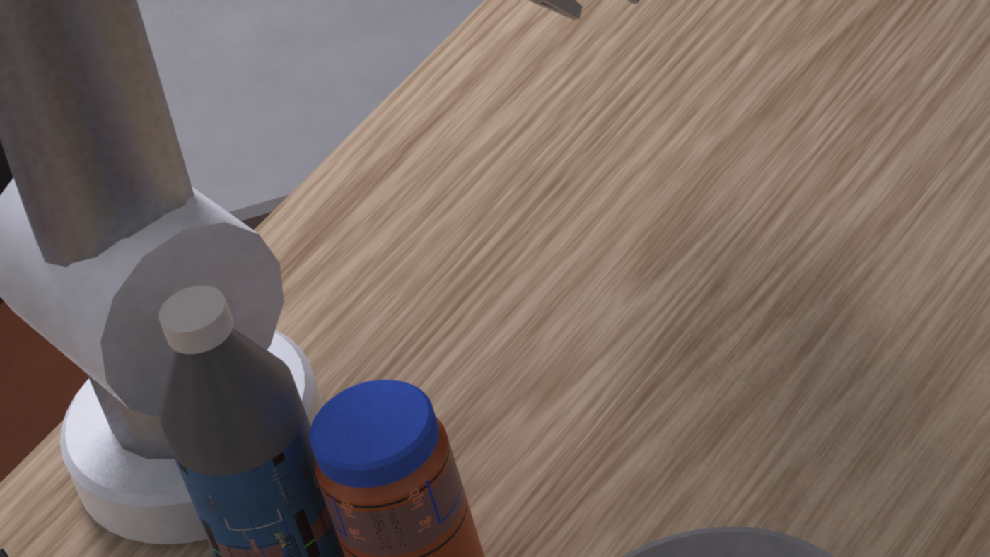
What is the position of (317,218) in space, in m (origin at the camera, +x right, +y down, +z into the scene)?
(-0.100, -0.033, 1.439)

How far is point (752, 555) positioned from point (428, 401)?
16.4 centimetres

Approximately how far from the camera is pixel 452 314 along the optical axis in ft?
4.440

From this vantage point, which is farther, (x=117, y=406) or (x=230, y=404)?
(x=117, y=406)

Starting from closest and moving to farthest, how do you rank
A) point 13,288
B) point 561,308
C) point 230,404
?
point 230,404 < point 13,288 < point 561,308

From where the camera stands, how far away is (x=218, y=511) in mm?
1158

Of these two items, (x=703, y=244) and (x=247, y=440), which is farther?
(x=703, y=244)

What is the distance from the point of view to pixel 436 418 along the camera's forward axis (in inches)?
45.41

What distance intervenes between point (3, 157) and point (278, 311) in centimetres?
134.1

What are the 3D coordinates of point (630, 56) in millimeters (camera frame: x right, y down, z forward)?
(79, -129, 1493)

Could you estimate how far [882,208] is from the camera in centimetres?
134.6

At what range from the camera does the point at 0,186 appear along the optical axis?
251.6 cm

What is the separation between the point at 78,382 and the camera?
244.3 centimetres

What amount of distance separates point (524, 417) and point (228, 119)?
0.691 metres

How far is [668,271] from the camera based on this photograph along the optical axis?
1344mm

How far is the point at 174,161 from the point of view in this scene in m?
1.182

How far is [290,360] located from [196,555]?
111 mm
